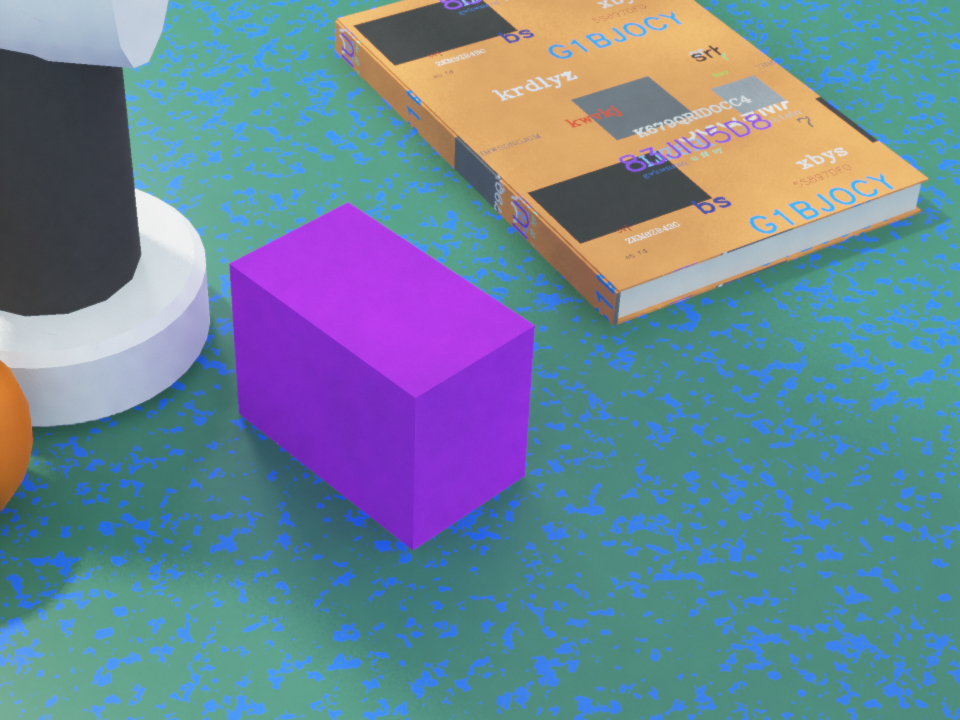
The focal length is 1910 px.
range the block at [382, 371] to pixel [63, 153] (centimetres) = 13.3
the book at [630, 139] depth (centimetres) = 80.6
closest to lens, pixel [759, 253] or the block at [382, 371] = block at [382, 371]
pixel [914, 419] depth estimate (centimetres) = 70.2
